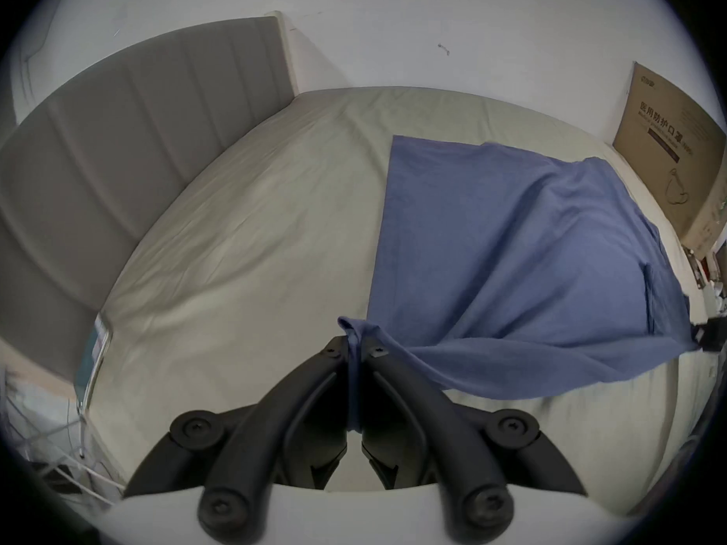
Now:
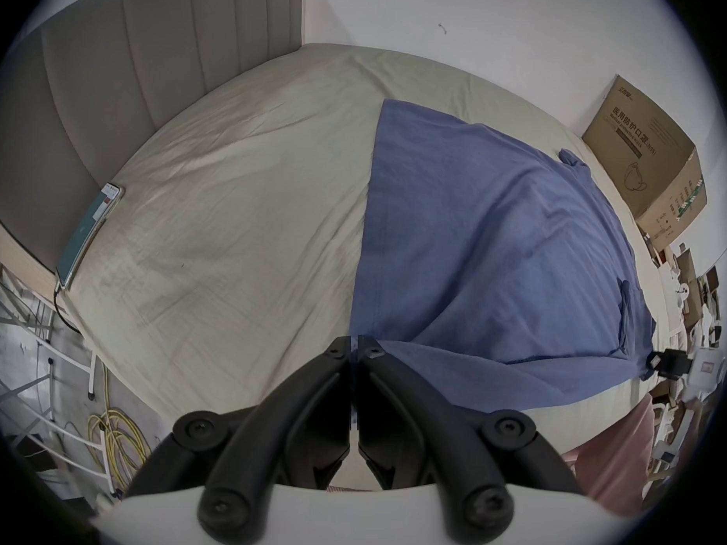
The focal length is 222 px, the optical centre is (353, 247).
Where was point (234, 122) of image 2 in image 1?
[197, 252]
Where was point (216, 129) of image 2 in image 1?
[180, 263]
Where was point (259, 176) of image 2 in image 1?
[216, 364]
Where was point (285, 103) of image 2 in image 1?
[252, 214]
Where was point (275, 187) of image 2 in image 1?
[231, 386]
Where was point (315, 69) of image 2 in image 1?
[299, 138]
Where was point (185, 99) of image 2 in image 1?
[161, 201]
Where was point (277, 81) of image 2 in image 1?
[253, 166]
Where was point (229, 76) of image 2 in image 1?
[209, 157]
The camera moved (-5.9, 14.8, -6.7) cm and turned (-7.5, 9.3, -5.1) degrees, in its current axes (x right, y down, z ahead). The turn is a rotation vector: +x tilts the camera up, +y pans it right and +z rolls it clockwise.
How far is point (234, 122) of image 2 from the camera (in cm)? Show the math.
Match in image 1: (197, 252)
Lens distortion: too large to triangulate
Depth ≈ 27.5 cm
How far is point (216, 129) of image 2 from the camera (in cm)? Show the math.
Match in image 1: (180, 263)
Lens distortion: too large to triangulate
Depth ≈ 26.4 cm
